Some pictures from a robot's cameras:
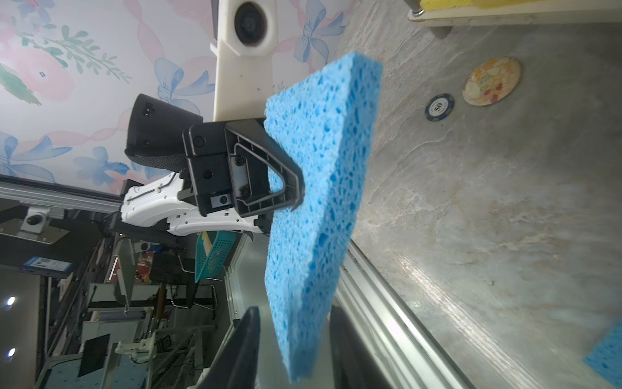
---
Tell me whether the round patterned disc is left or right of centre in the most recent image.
right
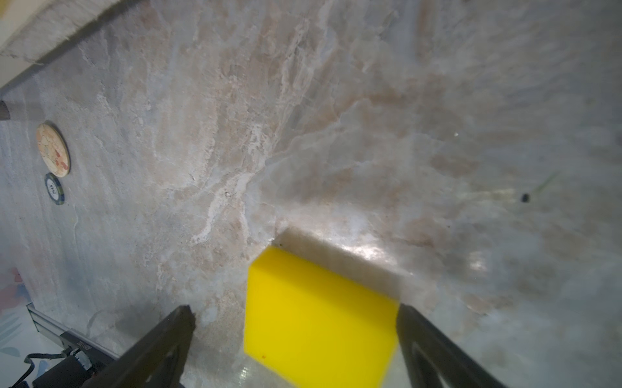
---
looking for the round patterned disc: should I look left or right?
left
